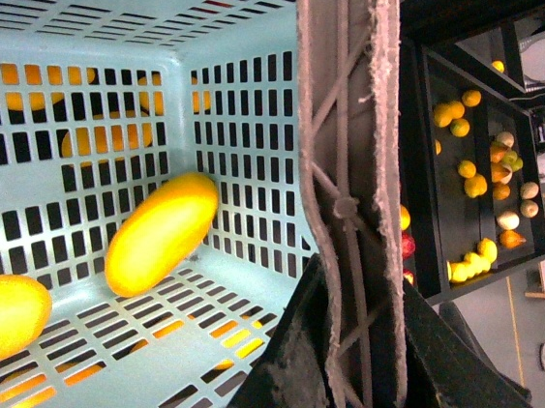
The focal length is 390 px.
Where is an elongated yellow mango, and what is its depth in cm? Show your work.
Pixel: (170, 223)
Endpoints: (109, 284), (212, 182)
Size in the image = sqrt((212 - 109)^2 + (284 - 182)^2) = 145 px
Actual size ≈ 11.1 cm
Depth = focal length * actual size / size in the image = 390 * 11.1 / 145 = 29.9 cm
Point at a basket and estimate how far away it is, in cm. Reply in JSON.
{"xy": [110, 25], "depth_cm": 25.3}
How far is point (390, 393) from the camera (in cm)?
6.8
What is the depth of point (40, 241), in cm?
28.6
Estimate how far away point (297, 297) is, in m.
0.08
